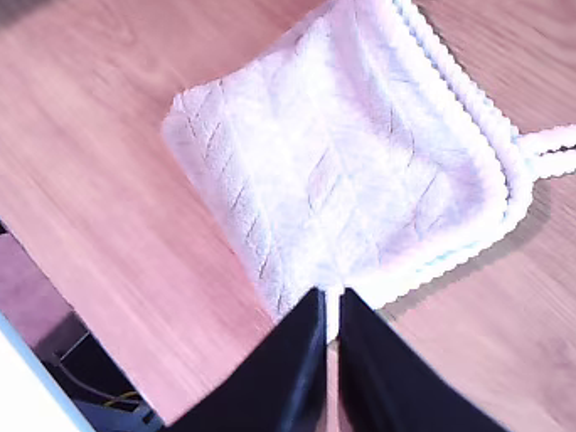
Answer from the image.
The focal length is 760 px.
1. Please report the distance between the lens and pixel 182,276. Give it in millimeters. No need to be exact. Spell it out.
three hundred eighty-three millimetres
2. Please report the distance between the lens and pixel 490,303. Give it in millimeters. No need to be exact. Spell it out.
three hundred fifty-two millimetres
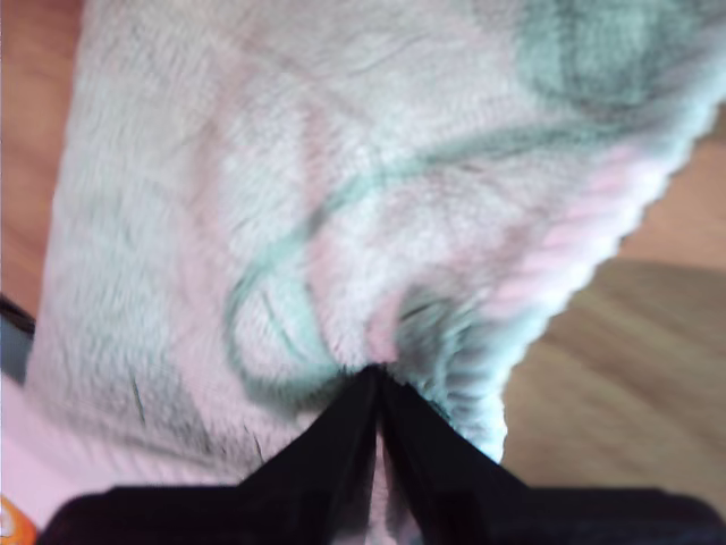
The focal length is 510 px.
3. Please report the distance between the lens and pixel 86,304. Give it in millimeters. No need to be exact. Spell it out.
one hundred fifty-two millimetres
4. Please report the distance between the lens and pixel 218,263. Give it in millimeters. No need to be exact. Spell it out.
one hundred thirty-six millimetres
